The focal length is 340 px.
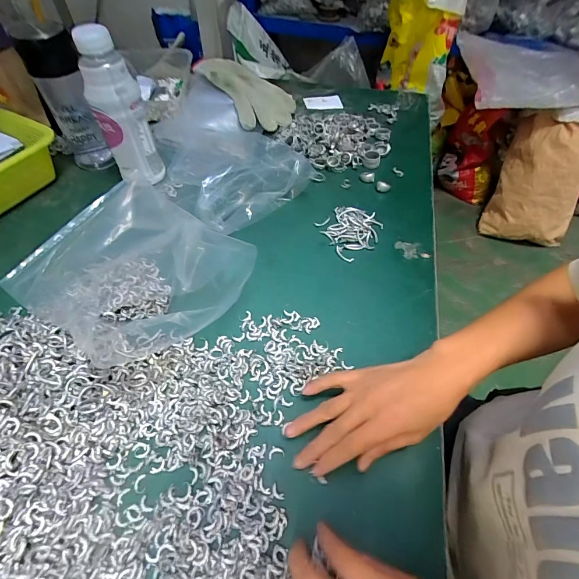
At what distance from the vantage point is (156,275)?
411 millimetres

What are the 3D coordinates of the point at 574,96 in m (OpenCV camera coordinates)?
(1.009, -0.685, 1.194)

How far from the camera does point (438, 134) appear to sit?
5.580 ft

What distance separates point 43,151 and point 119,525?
49.6cm

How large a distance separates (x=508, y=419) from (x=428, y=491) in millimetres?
124

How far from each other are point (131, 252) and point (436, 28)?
1.45m

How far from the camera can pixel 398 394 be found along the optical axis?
0.28 metres

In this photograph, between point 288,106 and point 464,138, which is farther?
point 464,138

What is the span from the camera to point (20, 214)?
0.48 metres

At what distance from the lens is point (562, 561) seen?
16.7 centimetres

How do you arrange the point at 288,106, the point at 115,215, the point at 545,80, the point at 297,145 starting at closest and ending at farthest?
1. the point at 115,215
2. the point at 297,145
3. the point at 288,106
4. the point at 545,80

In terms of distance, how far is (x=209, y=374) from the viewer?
1.128 ft

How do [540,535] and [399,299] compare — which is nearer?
[540,535]

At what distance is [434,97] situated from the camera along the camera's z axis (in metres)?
1.37

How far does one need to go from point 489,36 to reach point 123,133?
5.509 feet

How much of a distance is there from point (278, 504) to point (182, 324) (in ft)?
0.65

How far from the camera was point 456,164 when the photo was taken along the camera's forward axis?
1613 millimetres

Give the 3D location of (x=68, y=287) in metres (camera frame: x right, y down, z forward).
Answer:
(-0.264, -0.002, 0.403)

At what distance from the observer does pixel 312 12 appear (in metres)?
1.45

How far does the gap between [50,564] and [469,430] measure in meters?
0.38

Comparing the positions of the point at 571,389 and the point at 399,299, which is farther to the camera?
the point at 399,299

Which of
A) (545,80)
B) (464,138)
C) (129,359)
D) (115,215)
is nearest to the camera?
(129,359)

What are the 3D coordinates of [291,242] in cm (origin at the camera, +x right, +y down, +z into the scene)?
(0.3, -6.4, 45.8)
